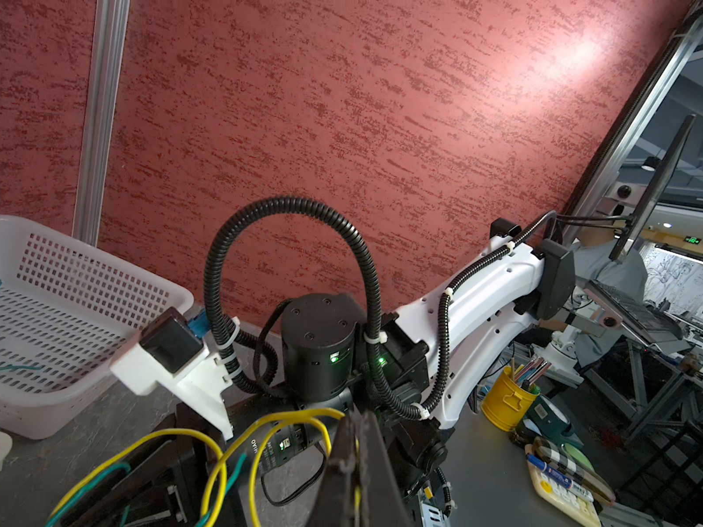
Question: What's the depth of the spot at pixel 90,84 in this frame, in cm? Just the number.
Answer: 59.3

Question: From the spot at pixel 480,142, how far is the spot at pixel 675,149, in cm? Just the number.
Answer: 30.9

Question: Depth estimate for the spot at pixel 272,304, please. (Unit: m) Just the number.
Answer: 0.762

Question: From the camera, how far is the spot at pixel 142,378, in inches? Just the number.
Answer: 7.4

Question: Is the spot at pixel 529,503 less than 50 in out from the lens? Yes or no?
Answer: yes

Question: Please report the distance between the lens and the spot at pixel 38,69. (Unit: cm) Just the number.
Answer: 49.8

